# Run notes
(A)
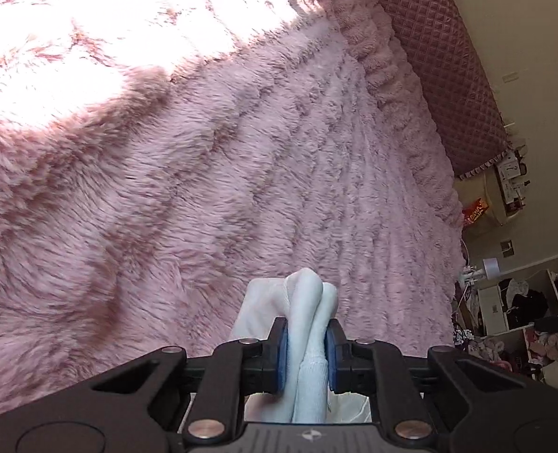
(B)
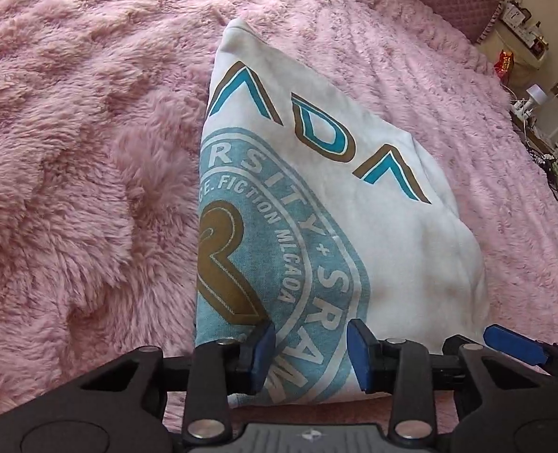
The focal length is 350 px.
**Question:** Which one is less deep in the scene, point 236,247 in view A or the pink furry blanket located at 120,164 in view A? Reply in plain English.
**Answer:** From the camera's viewpoint, the closer of point 236,247 in view A and the pink furry blanket located at 120,164 in view A is the pink furry blanket located at 120,164 in view A.

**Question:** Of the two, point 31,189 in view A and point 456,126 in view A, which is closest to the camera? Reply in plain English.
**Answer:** In the depth comparison of point 31,189 in view A and point 456,126 in view A, the closer one is point 31,189 in view A.

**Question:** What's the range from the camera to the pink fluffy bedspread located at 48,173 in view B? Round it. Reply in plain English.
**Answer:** The depth of the pink fluffy bedspread located at 48,173 in view B is 18 centimeters.

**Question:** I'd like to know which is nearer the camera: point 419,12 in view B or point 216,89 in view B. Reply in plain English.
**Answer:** The nearer to the camera, of point 419,12 in view B and point 216,89 in view B, is point 216,89 in view B.

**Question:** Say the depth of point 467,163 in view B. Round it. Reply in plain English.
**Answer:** Point 467,163 in view B has a depth from the camera of 51 centimeters.

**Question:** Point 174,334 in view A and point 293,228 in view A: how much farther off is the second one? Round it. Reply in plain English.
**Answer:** The distance from the camera to point 293,228 in view A exceeds that to point 174,334 in view A by 17 centimeters.

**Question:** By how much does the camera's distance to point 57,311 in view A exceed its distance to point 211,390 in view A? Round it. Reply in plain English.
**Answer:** The difference in camera distance, point 57,311 in view A minus point 211,390 in view A, is 7 centimeters.

